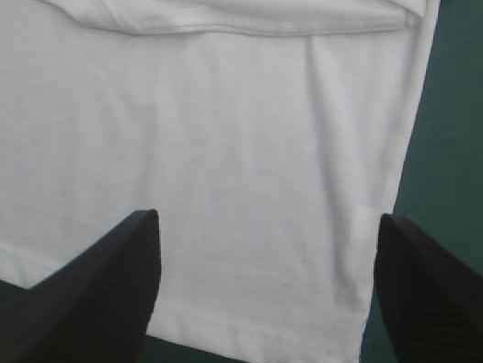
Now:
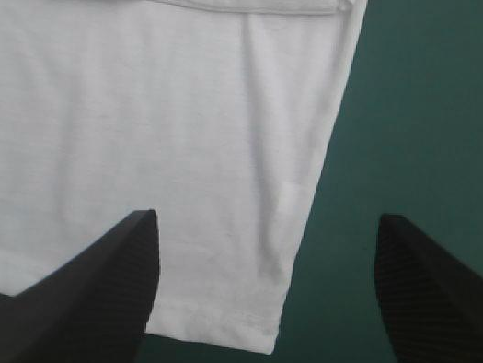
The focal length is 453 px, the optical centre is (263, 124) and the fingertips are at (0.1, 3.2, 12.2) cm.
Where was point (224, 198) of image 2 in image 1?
[296, 223]
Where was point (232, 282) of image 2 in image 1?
[309, 308]
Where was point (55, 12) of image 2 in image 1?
[129, 50]
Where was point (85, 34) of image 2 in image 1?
[157, 69]
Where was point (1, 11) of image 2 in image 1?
[82, 53]
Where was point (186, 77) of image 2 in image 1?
[252, 103]
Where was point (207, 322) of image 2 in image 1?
[285, 348]
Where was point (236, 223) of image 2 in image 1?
[310, 248]
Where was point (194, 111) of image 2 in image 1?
[262, 137]
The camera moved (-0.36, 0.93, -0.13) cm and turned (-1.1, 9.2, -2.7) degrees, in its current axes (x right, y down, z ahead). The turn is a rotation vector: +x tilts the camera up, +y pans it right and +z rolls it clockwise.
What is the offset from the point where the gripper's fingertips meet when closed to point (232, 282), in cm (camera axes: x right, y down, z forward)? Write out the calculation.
In image 1: (309, 308)
Lens distortion: small
With the camera's turn undone = (309, 308) rotated by (1.1, -9.2, 2.7) degrees = (228, 298)
Parallax in y = 298 - 282 = 16 px
Pixels from centre = 298 - 124 = 174 px
Depth = (focal length * move down - pixels from centre * move ahead) / parallax = (453 * 0.93 - 174 * (-0.13)) / 16 = (421.29 - (-22.62)) / 16 = 443.91 / 16 = 27.7 cm
Right of the camera = (x - centre x) * depth / focal length = (232 - 263) * 27.7 / 453 = -1.9 cm
Down from the camera = (y - centre y) * depth / focal length = (282 - 124) * 27.7 / 453 = 9.7 cm
Offset = (right, down, depth) - fingertips = (-1.9, 9.7, 27.7) - (0.1, 3.2, 12.2) = (-2.0, 6.5, 15.5) cm
Would the fingertips close on that exact spot? no
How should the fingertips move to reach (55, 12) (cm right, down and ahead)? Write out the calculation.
In image 1: (129, 50)
Lens distortion: small, but there's too little parallax to triangulate reliably
Estimated depth: about 27.8 cm
Right of the camera: about -12.6 cm
Down from the camera: about -6.8 cm
Offset = (right, down, depth) - fingertips = (-12.6, -6.8, 27.8) - (0.1, 3.2, 12.2) = (-12.7, -10.0, 15.6) cm
Would the fingertips close on that exact spot? no
